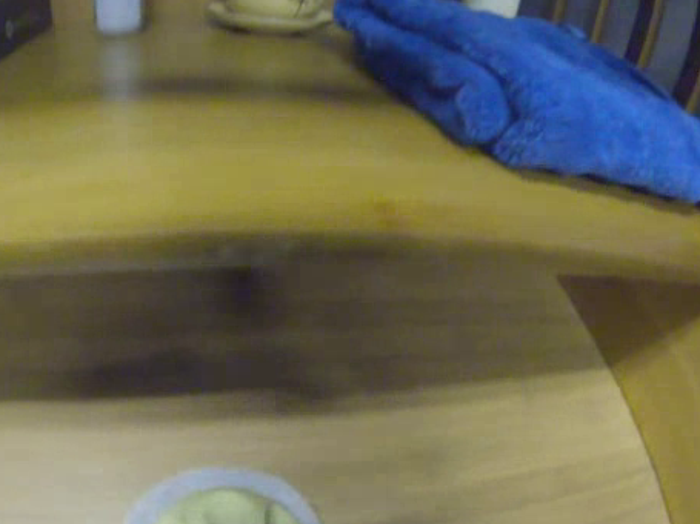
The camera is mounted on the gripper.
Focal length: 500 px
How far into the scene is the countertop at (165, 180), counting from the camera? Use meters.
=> 0.138m
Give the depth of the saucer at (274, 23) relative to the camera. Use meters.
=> 0.306m
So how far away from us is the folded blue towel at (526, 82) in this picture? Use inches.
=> 6.7in
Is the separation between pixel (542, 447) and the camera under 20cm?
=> no
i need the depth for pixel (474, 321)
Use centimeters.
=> 29.8cm
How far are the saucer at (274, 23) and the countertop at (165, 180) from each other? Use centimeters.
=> 23.3cm
